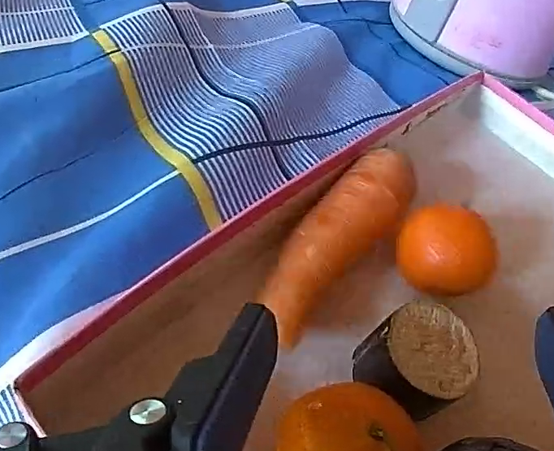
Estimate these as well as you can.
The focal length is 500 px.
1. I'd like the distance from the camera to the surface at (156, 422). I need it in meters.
Close to 0.080m.
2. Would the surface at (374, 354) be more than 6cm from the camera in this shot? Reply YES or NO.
YES
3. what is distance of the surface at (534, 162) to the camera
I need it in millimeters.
About 276mm from the camera.
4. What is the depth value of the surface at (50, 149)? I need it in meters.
It's roughly 0.190m from the lens.
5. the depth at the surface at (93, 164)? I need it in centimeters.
About 19.4cm from the camera.
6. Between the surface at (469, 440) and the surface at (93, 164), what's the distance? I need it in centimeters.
Best guess: 16.7cm.
